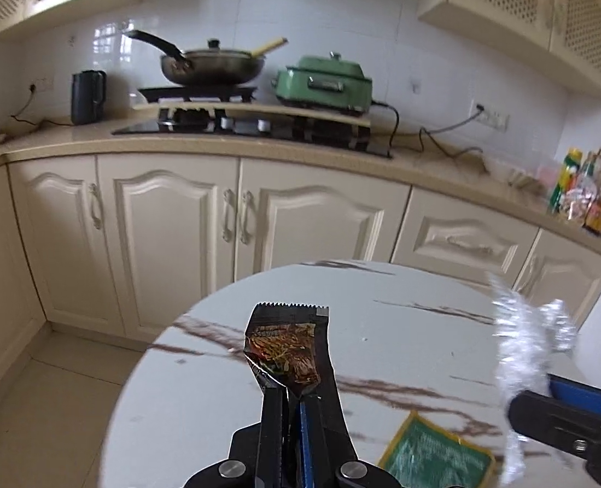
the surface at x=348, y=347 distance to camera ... 33.4 cm.
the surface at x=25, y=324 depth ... 104.8 cm.
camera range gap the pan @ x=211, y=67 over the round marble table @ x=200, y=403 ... 64.5 cm.
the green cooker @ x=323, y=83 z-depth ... 82.9 cm.
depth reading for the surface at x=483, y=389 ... 30.0 cm.
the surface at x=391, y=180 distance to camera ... 82.3 cm.
